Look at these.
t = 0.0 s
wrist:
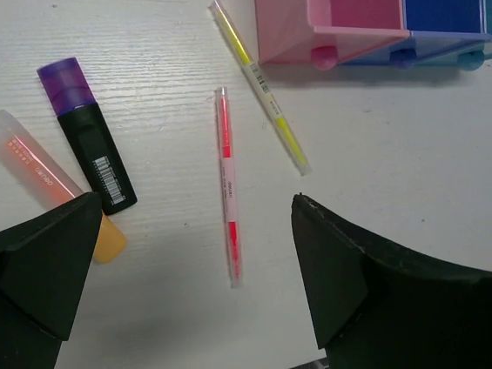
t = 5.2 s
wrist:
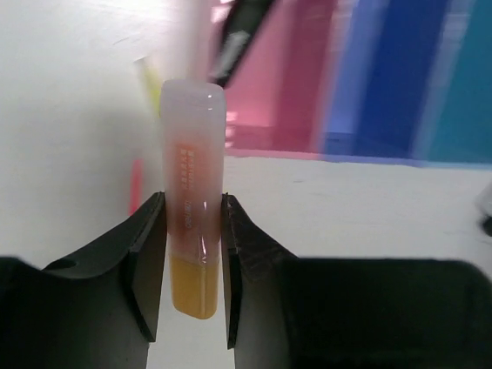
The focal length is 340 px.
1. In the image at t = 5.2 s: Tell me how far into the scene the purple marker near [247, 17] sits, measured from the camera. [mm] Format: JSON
{"answer_mm": 231}
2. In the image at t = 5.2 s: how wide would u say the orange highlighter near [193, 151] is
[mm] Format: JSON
{"answer_mm": 22}
